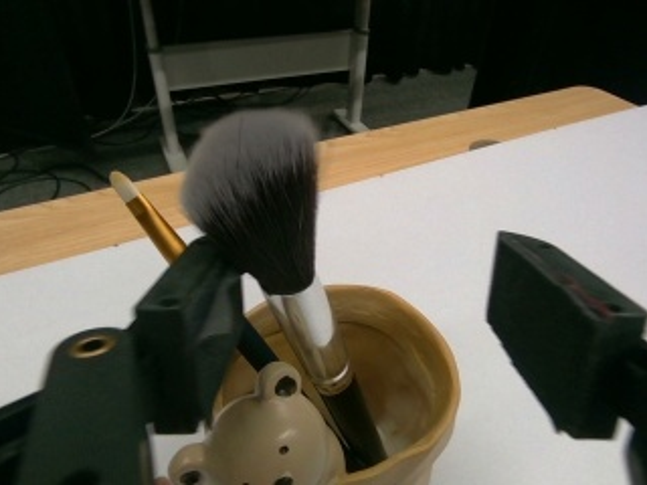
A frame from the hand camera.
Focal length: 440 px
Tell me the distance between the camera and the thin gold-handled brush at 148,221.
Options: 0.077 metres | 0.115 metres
0.115 metres
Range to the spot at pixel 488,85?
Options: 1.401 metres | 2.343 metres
1.401 metres
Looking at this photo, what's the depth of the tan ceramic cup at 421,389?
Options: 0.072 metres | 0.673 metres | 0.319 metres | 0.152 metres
0.152 metres
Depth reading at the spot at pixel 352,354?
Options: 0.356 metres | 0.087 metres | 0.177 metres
0.177 metres
